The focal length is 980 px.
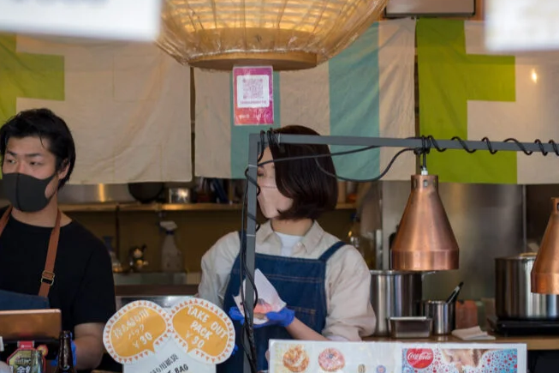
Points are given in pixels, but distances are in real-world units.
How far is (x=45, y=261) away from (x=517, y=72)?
105 inches

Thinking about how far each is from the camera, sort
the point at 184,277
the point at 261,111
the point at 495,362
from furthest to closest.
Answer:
the point at 184,277, the point at 261,111, the point at 495,362

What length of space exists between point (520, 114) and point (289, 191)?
82.3 inches

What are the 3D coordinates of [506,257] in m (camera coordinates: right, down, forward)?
(1.21, 0.38, 5.18)

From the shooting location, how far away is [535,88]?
503 cm

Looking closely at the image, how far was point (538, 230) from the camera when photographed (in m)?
6.16

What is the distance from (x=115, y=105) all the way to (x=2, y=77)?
57cm

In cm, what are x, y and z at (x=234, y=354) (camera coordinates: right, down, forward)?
(-16, 57, 336)

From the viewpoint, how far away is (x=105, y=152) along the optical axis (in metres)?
5.01

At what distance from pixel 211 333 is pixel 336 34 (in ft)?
2.94

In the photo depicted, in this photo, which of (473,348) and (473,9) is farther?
(473,9)

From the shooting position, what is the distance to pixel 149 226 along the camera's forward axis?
786cm

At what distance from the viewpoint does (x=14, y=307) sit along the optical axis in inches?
137

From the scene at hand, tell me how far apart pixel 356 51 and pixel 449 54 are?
0.48m

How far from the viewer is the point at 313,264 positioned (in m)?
3.45

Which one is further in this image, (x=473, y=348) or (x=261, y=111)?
(x=261, y=111)

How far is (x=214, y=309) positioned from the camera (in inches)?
109

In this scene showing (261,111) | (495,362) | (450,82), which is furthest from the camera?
(450,82)

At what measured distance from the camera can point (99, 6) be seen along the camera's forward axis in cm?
286

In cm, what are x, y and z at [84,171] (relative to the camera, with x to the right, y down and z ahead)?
(-98, -8, 498)

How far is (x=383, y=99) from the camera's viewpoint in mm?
4974

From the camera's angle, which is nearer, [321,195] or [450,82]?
[321,195]

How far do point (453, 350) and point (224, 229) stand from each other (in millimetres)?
5258
